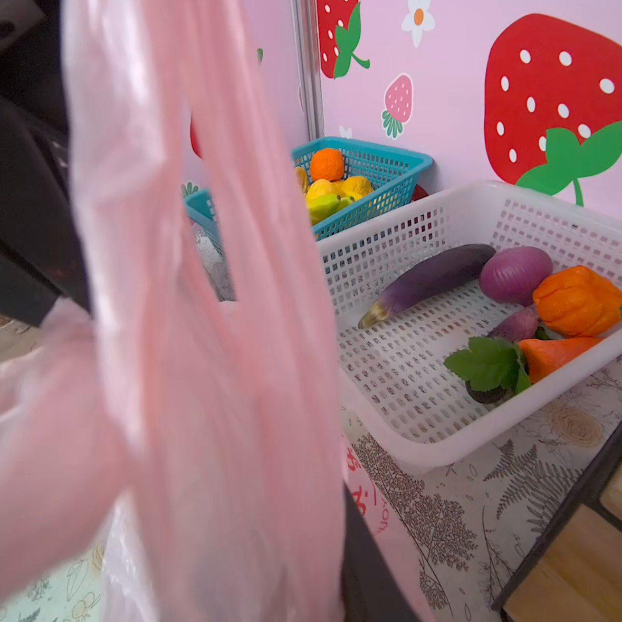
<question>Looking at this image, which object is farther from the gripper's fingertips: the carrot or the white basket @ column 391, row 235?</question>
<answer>The white basket.</answer>
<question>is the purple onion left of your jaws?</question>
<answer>No.</answer>
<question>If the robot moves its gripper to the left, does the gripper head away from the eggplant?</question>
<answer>Yes.</answer>
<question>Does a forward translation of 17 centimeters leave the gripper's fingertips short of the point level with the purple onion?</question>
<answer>Yes.</answer>
